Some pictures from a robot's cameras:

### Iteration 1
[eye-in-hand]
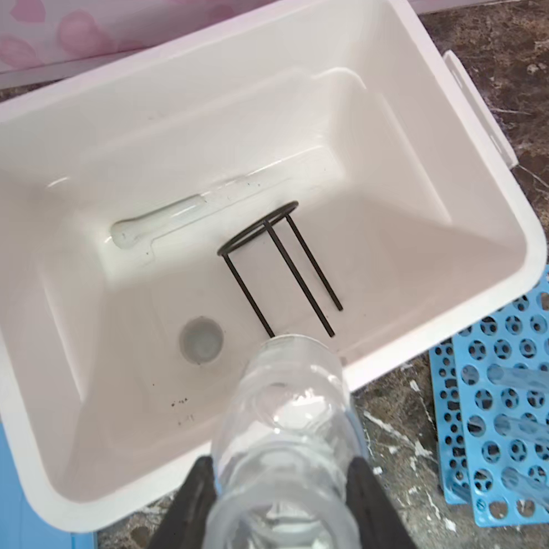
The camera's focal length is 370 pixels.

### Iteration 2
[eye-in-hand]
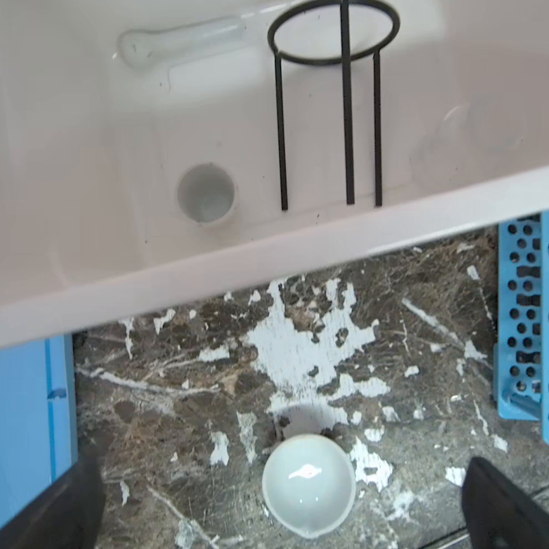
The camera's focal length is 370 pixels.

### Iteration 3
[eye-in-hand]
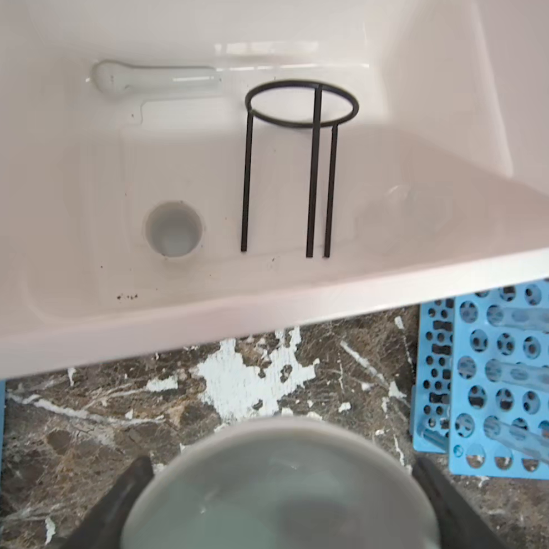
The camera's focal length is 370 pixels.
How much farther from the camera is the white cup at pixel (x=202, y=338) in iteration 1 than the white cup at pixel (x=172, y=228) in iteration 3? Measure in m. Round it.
0.06 metres
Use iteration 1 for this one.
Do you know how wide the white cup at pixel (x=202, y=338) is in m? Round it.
roughly 0.04 metres
